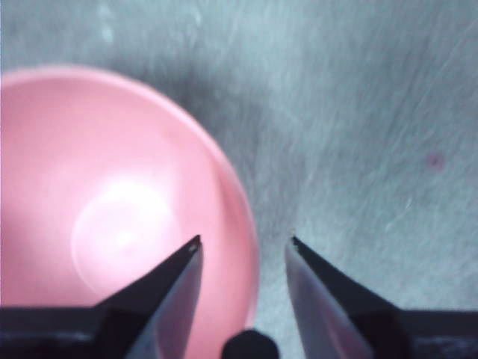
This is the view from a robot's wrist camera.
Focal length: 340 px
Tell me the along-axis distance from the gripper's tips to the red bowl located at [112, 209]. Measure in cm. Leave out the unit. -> 6.3
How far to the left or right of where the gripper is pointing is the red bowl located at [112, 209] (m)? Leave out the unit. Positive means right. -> -0.078
